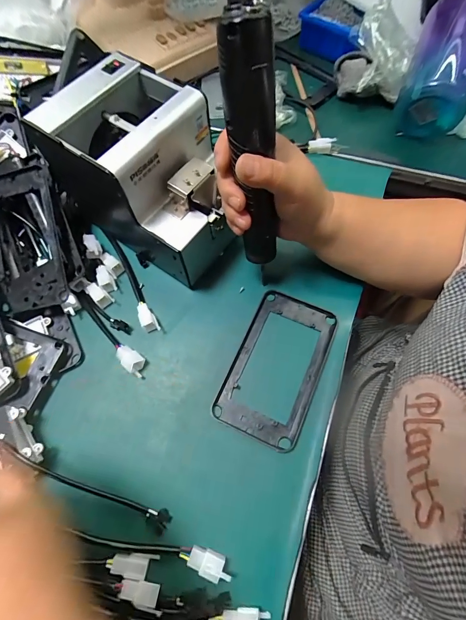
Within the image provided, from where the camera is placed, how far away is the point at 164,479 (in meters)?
0.301

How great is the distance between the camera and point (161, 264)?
15.43 inches

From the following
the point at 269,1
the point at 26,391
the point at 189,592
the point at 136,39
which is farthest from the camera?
the point at 269,1

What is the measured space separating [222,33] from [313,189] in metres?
0.128

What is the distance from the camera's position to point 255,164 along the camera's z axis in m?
0.241

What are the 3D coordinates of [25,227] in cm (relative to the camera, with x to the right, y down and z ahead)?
(-25.5, -10.1, 39.2)

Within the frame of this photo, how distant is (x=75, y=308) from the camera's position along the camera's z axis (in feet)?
1.207

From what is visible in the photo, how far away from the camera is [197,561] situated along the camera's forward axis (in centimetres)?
26.5

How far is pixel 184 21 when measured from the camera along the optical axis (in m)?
0.510

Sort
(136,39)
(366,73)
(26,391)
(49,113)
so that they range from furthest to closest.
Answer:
1. (136,39)
2. (366,73)
3. (26,391)
4. (49,113)

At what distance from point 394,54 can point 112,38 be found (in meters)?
0.430

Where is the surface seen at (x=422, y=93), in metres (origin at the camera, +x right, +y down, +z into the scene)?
(0.236, -0.269, 0.396)

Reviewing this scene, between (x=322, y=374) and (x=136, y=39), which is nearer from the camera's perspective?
(x=322, y=374)

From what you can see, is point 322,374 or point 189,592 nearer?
point 189,592

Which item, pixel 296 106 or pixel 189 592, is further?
pixel 296 106

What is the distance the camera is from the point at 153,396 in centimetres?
33.2

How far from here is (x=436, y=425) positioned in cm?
24.8

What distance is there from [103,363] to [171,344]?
0.249 feet

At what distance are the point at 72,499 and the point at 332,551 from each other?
299mm

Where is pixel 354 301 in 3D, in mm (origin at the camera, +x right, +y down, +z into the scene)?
(139, -9, 365)

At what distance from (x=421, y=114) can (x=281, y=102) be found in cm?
19.2

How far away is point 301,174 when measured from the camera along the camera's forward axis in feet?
0.871

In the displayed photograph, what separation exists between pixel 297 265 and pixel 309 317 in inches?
2.83
